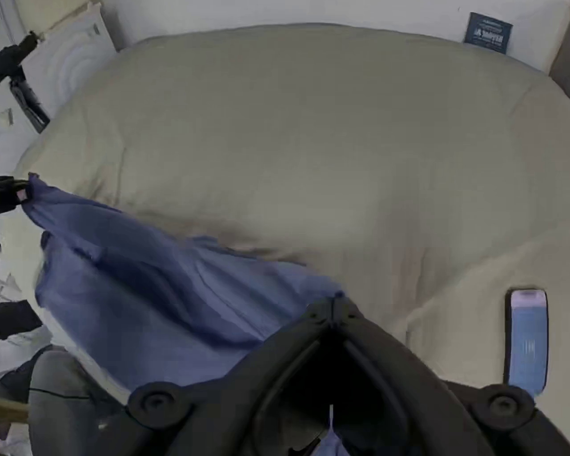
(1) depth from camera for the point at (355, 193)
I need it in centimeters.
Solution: 34.9 cm
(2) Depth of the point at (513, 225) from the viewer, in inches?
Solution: 10.5 in
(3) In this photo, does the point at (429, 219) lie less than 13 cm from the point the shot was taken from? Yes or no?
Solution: no
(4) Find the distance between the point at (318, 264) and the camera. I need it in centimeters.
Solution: 31.7 cm
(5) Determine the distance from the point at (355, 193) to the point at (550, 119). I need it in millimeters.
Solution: 540 mm
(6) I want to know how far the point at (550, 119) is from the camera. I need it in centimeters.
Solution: 31.6 cm
